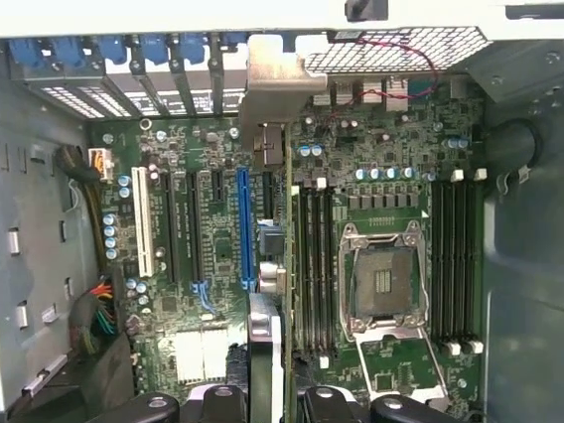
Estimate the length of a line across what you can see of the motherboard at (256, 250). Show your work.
True size ~ 31.7 cm
Endpoints: (106, 250), (480, 250)
Size in pixels = 480 - 106 = 374 px
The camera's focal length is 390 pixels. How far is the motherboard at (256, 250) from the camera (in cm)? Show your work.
Distance from the camera = focal length * true size / size in pixels = 390 * 31.7 / 374 = 33.1 cm
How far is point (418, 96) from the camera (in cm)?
31.8
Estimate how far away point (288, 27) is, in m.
0.166
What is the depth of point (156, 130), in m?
0.311
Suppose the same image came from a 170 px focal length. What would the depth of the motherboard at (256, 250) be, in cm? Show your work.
Distance from the camera = focal length * true size / size in pixels = 170 * 31.7 / 374 = 14.4 cm
